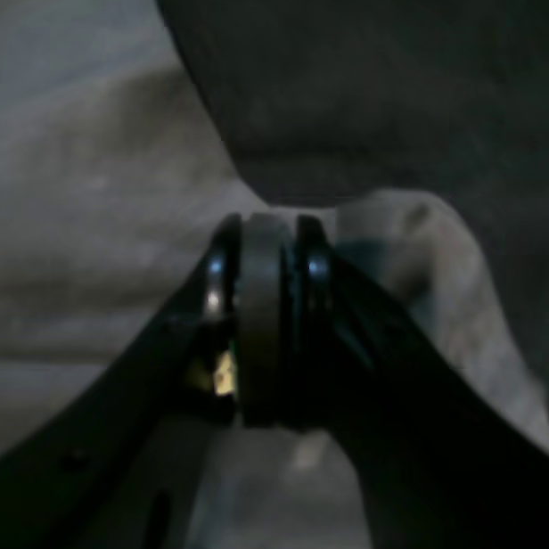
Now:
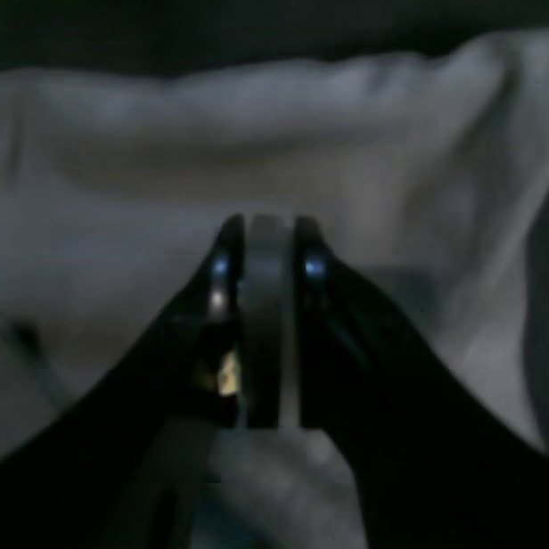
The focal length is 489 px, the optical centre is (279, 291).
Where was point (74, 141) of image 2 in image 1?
hidden
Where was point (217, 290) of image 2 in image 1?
on the gripper
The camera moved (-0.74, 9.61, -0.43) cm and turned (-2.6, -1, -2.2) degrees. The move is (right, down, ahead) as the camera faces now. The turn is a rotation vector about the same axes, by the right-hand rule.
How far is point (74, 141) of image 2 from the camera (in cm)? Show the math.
Match in image 1: hidden, so can't triangulate
Estimated depth: about 14.3 cm
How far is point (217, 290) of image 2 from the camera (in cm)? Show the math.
Match in image 1: it moves with the camera, so can't triangulate
Estimated depth: about 9.0 cm
